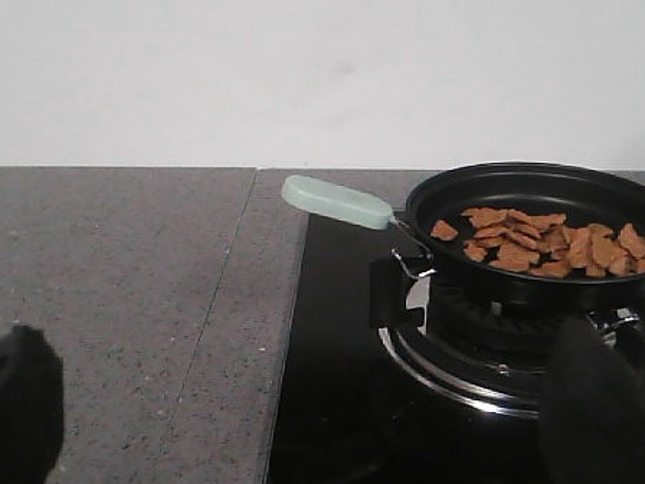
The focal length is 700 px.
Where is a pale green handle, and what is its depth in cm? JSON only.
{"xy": [316, 196], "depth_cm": 38.3}
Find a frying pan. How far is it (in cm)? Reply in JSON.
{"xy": [588, 196], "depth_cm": 48.4}
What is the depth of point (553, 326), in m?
0.393
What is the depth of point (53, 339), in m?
0.476
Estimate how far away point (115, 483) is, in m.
0.367
